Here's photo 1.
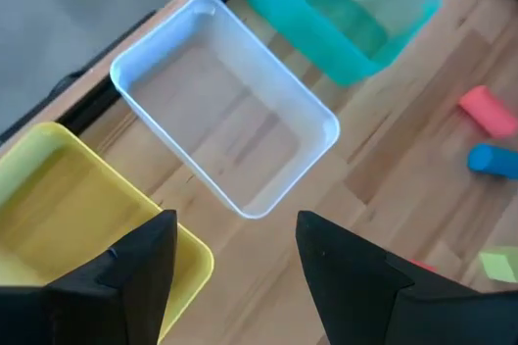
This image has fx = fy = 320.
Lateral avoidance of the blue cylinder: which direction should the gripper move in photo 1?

left

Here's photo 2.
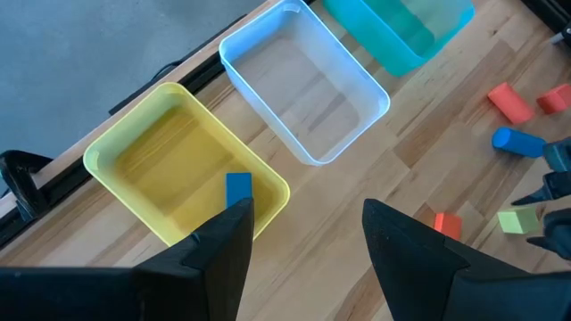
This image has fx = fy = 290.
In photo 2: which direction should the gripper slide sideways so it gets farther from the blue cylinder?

left

